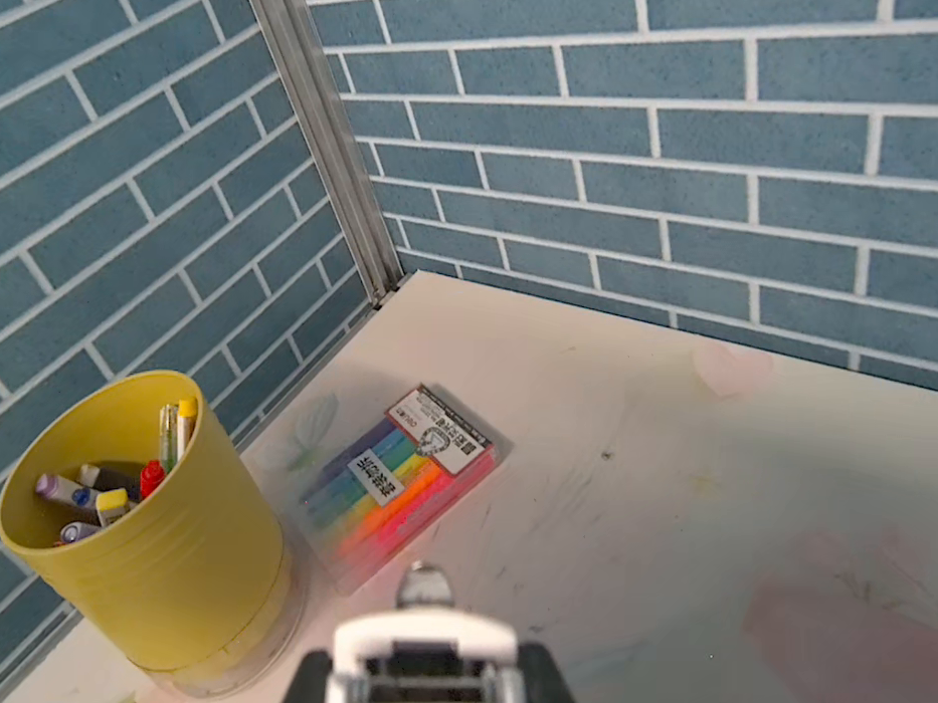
- How long is the colourful marker pack at (422, 457) in actual size?
- 5.6 inches
- wondering how long the yellow pen cup at (188, 578) is
- 7.4 inches
- Work out how far the yellow pen cup at (188, 578) is from the camera's viewpoint.
- 14.2 inches
